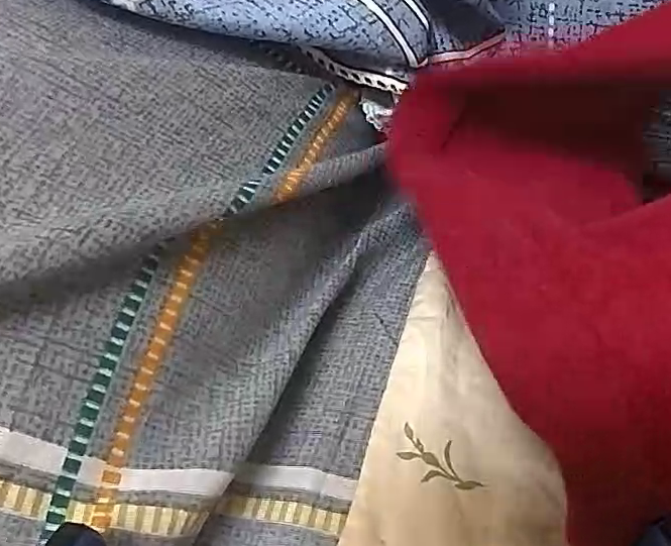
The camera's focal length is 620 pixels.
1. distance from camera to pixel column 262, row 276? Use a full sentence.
By my estimate, pixel column 262, row 276 is 16.9 centimeters from the camera.
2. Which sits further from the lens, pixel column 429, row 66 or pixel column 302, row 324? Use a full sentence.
Of pixel column 302, row 324 and pixel column 429, row 66, the more distant from the viewpoint is pixel column 429, row 66.
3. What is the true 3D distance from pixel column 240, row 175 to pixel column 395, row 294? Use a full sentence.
Pixel column 240, row 175 and pixel column 395, row 294 are 6.1 centimeters apart.
